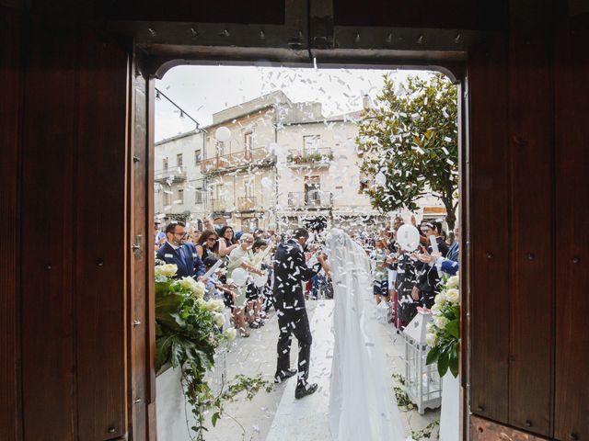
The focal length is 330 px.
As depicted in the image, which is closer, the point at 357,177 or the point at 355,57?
the point at 355,57

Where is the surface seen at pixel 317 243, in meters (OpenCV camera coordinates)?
(0.29, 0.29, 4.10)

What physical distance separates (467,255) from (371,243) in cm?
401

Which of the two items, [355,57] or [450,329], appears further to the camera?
[450,329]

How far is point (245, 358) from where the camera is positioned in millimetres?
4520

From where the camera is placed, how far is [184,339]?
2.06m

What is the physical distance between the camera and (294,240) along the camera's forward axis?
3889 mm

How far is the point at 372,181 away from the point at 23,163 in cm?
289

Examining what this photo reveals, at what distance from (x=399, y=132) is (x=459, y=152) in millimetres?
1605

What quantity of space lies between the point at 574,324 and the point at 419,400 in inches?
87.0

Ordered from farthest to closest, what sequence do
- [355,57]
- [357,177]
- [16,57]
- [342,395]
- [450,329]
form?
[357,177]
[342,395]
[450,329]
[355,57]
[16,57]

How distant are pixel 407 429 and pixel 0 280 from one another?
3097 mm

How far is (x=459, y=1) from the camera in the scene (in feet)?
4.41

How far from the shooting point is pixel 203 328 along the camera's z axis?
2.14 meters

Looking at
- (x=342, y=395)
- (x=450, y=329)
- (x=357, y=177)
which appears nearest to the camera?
(x=450, y=329)

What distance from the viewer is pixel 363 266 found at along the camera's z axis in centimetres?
306

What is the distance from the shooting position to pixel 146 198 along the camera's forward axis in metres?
1.55

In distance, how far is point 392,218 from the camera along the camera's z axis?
4812 millimetres

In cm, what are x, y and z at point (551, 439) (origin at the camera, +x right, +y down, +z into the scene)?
(102, 87, 129)

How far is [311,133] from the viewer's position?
10.2ft

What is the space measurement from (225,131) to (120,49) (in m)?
2.40

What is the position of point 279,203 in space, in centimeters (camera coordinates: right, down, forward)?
(-19, -22, 418)

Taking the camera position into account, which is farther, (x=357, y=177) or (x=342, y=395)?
(x=357, y=177)
